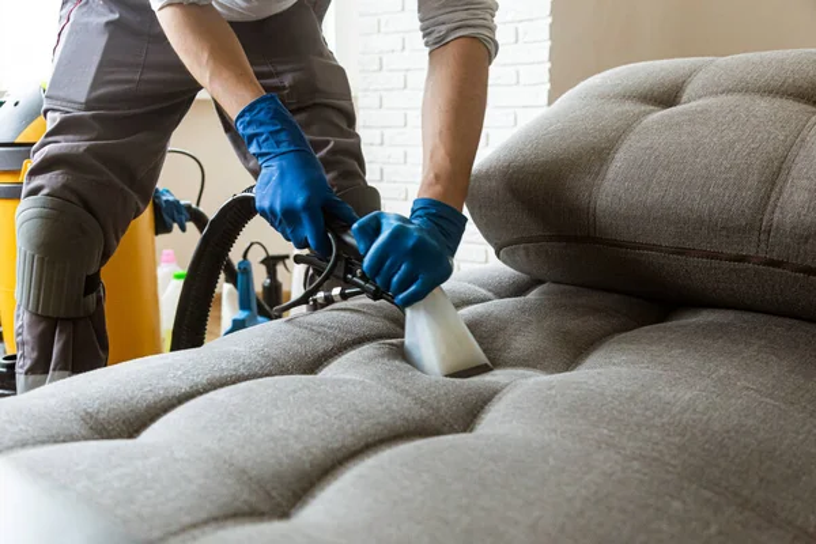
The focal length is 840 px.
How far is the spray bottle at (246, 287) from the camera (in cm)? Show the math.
Endpoints: (244, 252), (266, 322)
Real size ~ 17.7 cm
Size in pixels = sqrt((266 - 244)**2 + (322 - 252)**2) = 73 px
Distance from the camera = focal length * real size / size in pixels = 840 * 17.7 / 73 = 203.7 cm
